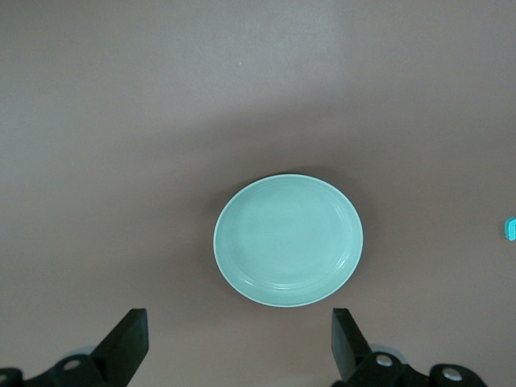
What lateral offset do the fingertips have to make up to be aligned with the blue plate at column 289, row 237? right 4.9cm
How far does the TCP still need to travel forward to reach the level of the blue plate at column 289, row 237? 26.7cm
